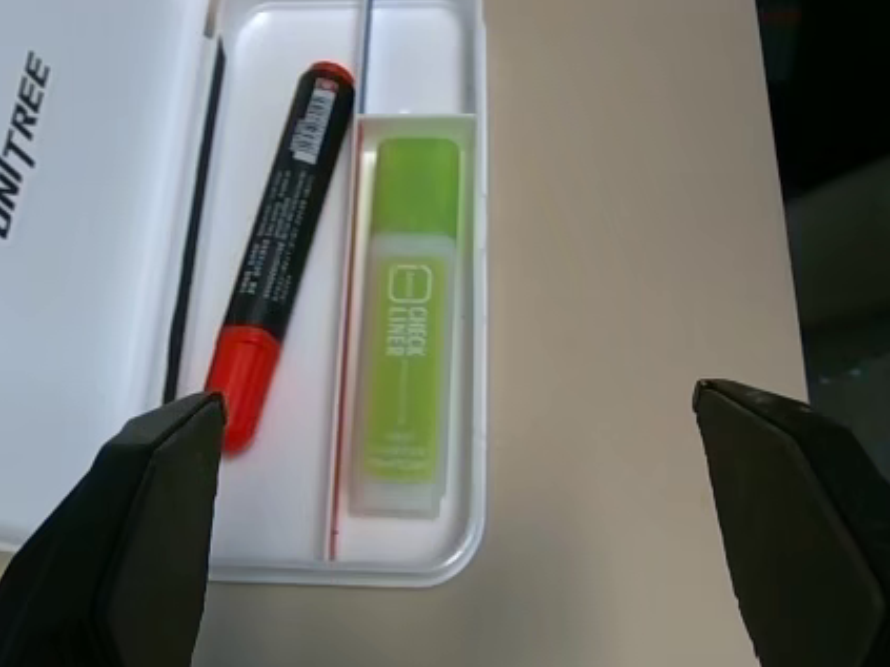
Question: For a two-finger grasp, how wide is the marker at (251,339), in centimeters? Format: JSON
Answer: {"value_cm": 1.7}

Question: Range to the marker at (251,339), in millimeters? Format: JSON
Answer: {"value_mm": 221}

